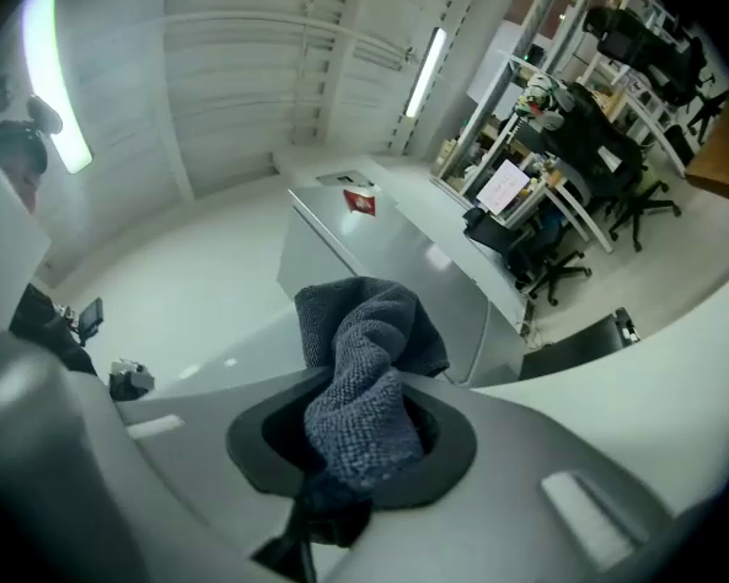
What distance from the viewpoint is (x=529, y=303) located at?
1369 millimetres

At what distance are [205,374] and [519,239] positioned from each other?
2166 mm

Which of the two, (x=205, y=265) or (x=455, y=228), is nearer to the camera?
(x=205, y=265)

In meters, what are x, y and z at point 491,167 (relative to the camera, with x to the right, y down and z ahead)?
(1.760, -1.668, 1.943)

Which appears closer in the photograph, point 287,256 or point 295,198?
point 295,198

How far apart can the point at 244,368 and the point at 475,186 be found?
3.111 meters

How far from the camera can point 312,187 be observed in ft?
2.023

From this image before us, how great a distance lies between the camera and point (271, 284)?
1.025 metres

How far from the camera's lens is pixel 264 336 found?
2.918ft

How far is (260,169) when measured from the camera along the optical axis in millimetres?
1494

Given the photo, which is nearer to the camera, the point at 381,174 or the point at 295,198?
the point at 295,198

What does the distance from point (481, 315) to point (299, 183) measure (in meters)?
1.567

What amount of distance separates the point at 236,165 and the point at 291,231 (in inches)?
57.52

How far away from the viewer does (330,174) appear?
1354 mm

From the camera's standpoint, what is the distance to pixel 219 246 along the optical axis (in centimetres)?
102.7

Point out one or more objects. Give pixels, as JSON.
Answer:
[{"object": "cloth", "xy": [363, 388]}]

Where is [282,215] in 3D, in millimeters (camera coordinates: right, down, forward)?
(-641, -583, 1292)

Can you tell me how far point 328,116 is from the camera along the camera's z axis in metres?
1.356
